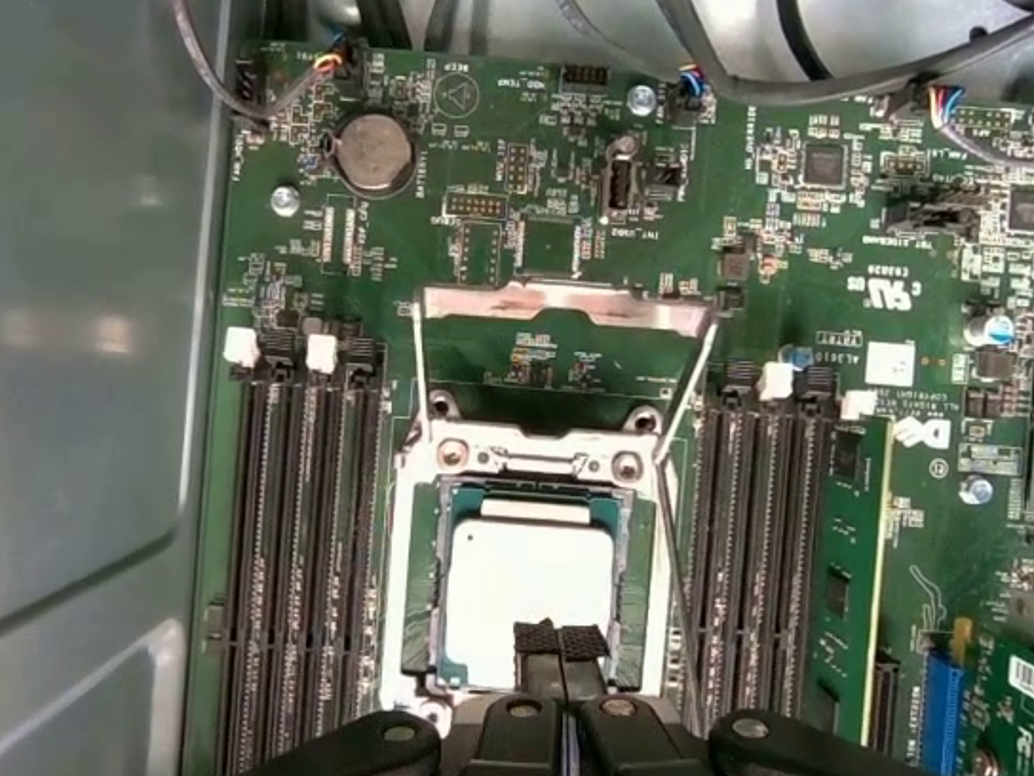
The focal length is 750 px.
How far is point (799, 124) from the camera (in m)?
0.206
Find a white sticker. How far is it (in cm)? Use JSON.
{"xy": [890, 360], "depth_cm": 20.5}
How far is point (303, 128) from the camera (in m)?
0.205
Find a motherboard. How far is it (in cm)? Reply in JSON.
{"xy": [548, 309], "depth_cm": 19.9}
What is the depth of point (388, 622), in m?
0.203
